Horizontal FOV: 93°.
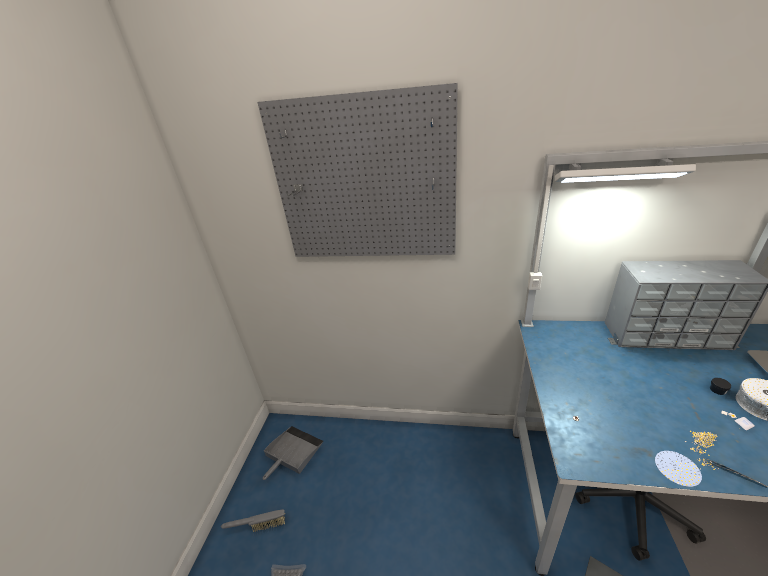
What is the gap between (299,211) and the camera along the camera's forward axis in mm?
1499

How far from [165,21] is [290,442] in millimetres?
1989

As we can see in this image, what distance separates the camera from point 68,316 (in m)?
1.09

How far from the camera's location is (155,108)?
1385 millimetres

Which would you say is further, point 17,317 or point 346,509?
point 346,509

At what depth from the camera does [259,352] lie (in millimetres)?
2024

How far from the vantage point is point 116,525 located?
4.100 feet

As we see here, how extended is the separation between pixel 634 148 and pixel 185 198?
1737 mm

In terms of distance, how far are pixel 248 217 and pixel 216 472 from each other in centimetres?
125.4

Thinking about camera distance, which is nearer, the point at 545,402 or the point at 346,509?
the point at 545,402

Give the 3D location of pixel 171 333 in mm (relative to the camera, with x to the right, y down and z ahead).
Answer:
(-875, 187, 1496)

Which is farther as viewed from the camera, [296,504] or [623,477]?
[296,504]

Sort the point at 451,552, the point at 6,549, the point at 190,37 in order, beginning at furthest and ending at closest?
the point at 451,552
the point at 190,37
the point at 6,549

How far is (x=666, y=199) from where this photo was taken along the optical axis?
50.70 inches

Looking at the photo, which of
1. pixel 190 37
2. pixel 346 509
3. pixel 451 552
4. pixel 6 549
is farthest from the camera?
pixel 346 509

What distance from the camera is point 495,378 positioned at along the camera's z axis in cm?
186.5

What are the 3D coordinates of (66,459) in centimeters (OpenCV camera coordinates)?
(-94.8, 51.2, 108.6)

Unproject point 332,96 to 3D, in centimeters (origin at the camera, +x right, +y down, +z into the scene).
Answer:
(-17.7, -65.8, 124.8)

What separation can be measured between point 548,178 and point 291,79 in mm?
953

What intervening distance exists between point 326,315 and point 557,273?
1.07 metres

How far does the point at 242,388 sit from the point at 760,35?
2445 millimetres

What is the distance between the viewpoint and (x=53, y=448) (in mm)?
1050

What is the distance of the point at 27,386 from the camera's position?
0.98m
